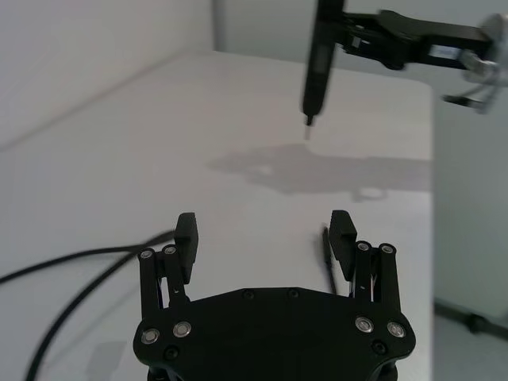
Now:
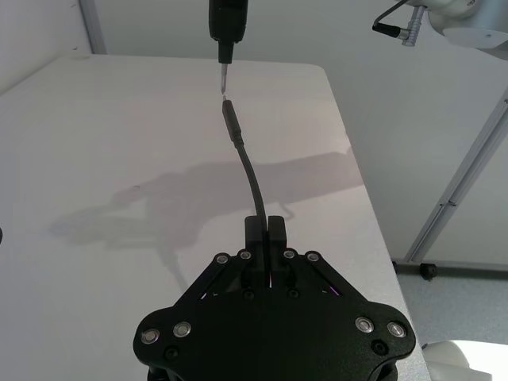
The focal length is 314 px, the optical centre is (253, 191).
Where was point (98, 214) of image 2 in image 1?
[176, 186]
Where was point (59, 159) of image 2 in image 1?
[161, 135]
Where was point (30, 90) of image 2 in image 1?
[158, 75]
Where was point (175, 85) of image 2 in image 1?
[273, 85]
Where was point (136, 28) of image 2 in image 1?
[256, 29]
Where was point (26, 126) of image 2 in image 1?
[146, 105]
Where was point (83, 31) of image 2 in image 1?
[212, 28]
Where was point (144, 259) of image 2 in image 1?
[200, 231]
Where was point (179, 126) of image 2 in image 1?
[265, 124]
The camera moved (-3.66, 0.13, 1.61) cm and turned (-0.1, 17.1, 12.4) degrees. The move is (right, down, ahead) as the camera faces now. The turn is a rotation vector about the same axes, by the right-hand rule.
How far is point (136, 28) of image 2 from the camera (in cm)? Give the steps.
Match in image 1: (256, 29)
Lens distortion: small
Corrected for the turn = (256, 29) rotated by (0.1, -17.1, -12.4) degrees = (122, 32)
Disparity in x = 122 - 136 = -14 px
Pixels from centre = 122 - 253 = -131 px
Depth = (focal length * move right - pixels from centre * move ahead) / disparity = (314 * (-3.66) - (-131) * 1.61) / (-14) = (-1149.24 - (-210.91)) / (-14) = -938.33 / (-14) = 67.0 cm
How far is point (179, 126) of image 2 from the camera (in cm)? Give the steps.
Match in image 1: (265, 124)
Lens distortion: small
Corrected for the turn = (265, 124) rotated by (0.1, -17.1, -12.4) degrees = (154, 130)
Disparity in x = 154 - 179 = -25 px
Pixels from centre = 154 - 253 = -99 px
Depth = (focal length * move right - pixels from centre * move ahead) / disparity = (314 * (-3.66) - (-99) * 1.61) / (-25) = (-1149.24 - (-159.39)) / (-25) = -989.85 / (-25) = 39.6 cm
